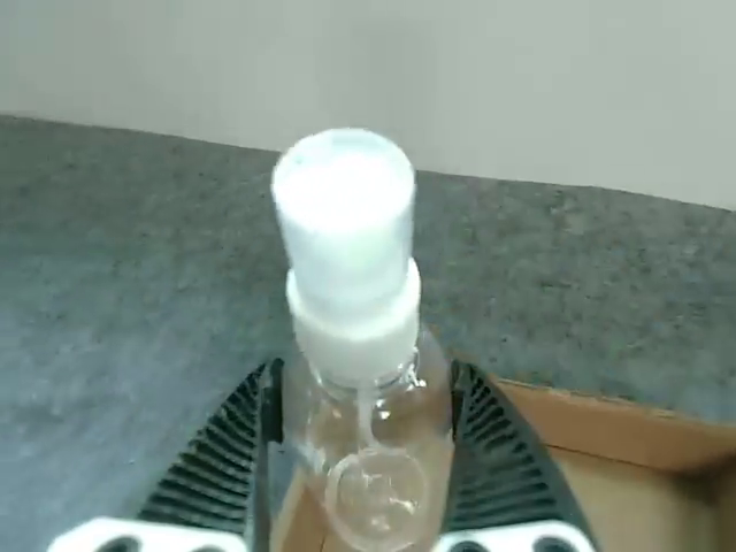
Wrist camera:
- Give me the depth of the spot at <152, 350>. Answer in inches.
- The range from the camera to the spot at <152, 350> is 10.6 inches.
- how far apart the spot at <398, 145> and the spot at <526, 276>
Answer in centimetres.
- The actual distance between the spot at <398, 145> and the spot at <526, 276> is close to 11.4 centimetres.
